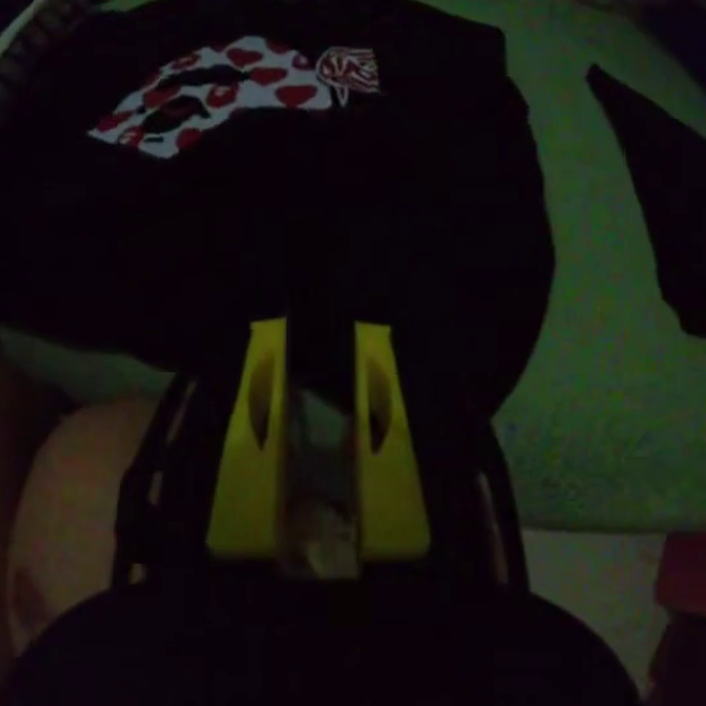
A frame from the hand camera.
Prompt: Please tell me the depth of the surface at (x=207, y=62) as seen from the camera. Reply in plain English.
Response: Maybe 33.5 cm.

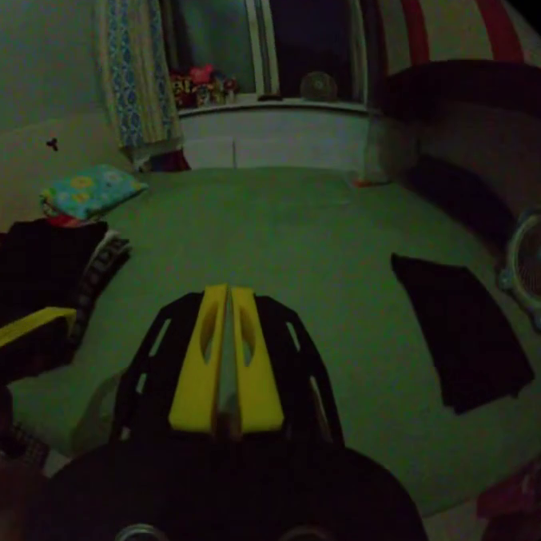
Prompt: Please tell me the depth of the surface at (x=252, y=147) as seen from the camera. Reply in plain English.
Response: Maybe 161.4 cm.

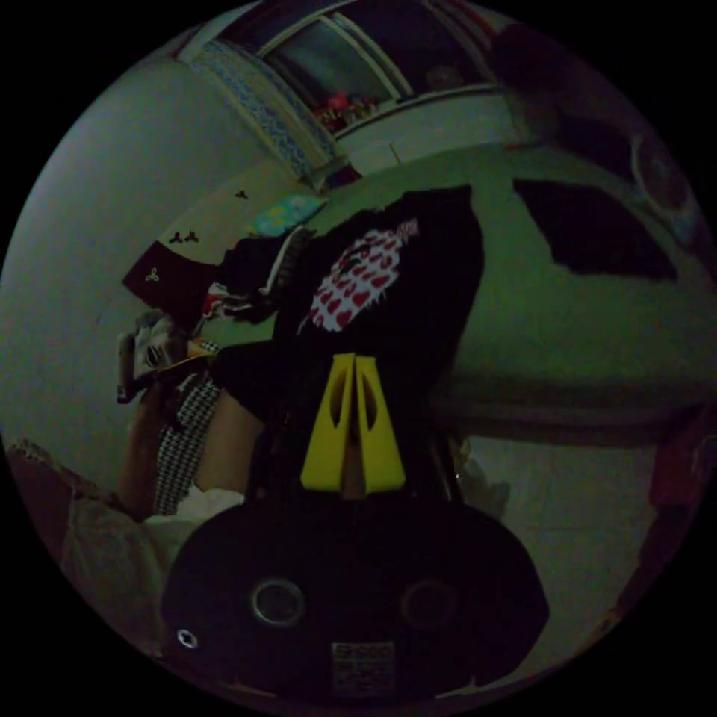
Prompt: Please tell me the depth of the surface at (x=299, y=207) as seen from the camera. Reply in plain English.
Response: Maybe 125.6 cm.

